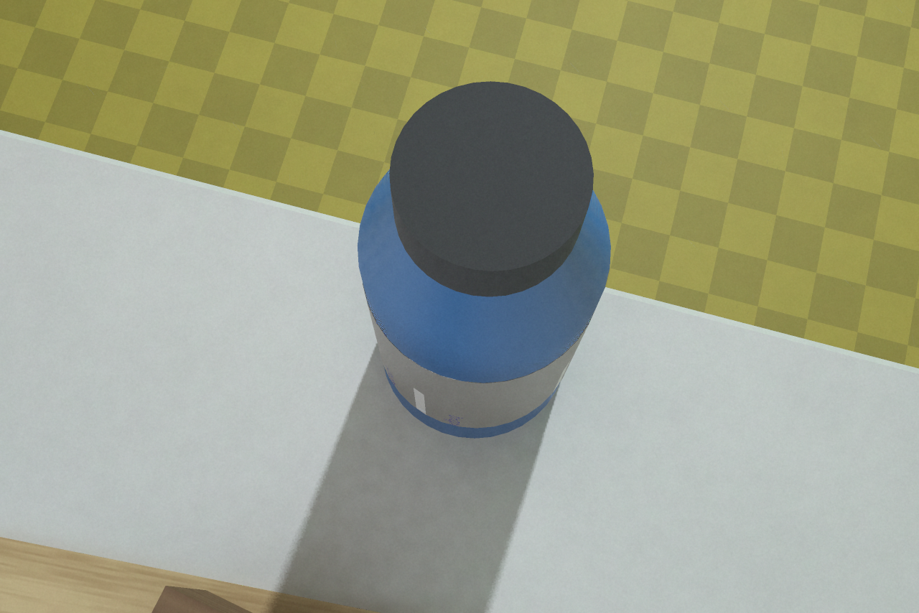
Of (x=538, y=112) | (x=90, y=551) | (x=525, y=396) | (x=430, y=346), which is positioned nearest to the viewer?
(x=538, y=112)

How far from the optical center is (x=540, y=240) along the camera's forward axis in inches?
6.19

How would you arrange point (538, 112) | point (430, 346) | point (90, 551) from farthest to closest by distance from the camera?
point (90, 551), point (430, 346), point (538, 112)

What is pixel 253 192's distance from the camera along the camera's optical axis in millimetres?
1041

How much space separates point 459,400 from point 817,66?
977 mm

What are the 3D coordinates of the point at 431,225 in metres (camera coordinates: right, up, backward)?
(-0.004, 0.012, -0.158)

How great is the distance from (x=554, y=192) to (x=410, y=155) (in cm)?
2.2

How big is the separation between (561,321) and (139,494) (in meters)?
0.12

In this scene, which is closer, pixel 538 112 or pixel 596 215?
pixel 538 112

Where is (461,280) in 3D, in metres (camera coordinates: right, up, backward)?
(0.000, 0.004, -0.162)

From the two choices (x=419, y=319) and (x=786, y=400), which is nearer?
(x=419, y=319)

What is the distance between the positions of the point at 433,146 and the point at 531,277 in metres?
0.02

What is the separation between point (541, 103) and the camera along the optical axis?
0.535 feet

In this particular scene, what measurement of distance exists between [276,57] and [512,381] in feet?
3.09

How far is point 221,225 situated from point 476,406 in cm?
9.1

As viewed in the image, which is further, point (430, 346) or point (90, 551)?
point (90, 551)

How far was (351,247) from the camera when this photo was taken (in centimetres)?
26.8

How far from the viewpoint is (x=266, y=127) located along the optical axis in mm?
1060

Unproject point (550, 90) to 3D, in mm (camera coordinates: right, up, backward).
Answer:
(89, 213, -1074)

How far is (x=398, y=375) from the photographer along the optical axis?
223 millimetres

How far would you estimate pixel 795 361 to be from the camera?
0.858 ft

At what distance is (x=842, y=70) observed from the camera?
1084 millimetres

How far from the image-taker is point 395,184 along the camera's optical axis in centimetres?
15.9
